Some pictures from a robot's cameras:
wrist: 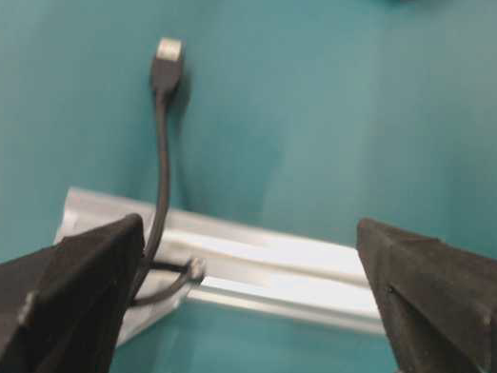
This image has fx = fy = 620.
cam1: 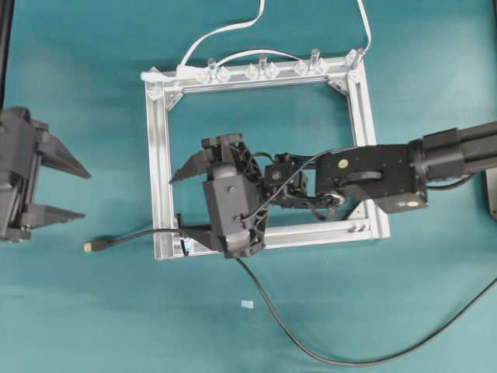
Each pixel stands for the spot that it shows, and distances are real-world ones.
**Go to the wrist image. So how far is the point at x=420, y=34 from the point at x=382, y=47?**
3.3cm

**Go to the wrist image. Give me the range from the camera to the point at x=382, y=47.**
38.9cm

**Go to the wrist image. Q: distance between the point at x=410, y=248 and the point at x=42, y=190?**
21.2cm

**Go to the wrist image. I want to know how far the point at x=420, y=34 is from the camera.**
40.4cm

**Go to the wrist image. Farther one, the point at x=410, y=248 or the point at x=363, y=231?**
the point at x=363, y=231

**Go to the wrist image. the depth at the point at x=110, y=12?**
34.1cm

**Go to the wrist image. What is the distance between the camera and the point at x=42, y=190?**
28.6cm

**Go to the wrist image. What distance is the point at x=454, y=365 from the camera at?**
11.4cm

